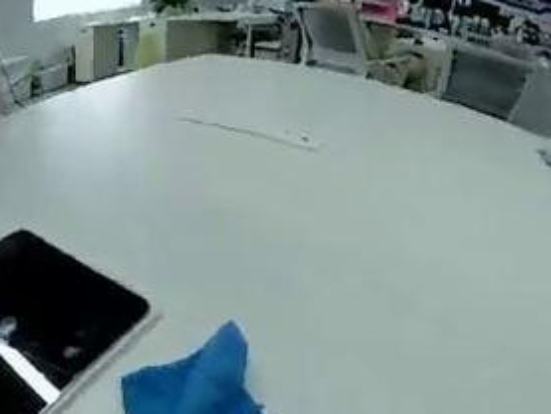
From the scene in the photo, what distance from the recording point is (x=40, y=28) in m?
4.077

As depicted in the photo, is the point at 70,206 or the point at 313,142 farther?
the point at 313,142

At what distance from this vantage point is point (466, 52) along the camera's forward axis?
5.196ft

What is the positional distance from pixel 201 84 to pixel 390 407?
0.902m

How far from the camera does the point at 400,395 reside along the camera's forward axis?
0.830 feet

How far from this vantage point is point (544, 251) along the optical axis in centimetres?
44.8

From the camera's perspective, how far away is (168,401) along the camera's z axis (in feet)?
0.747

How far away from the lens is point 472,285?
37.1 cm

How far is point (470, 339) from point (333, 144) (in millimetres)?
422

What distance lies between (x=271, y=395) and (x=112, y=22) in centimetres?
485.4

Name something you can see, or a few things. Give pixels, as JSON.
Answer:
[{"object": "mirror", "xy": [26, 325]}]

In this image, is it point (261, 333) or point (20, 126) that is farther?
point (20, 126)

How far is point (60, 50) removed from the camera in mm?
4359

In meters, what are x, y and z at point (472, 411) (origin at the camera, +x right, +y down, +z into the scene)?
(0.138, 0.137, 0.242)

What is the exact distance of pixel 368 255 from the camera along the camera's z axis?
398mm

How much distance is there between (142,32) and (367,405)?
438.5 cm

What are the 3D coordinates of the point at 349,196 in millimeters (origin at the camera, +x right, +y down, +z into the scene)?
(88, -15, 505)

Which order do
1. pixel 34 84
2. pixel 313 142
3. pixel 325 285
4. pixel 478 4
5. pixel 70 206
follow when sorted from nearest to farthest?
pixel 325 285 < pixel 70 206 < pixel 313 142 < pixel 34 84 < pixel 478 4
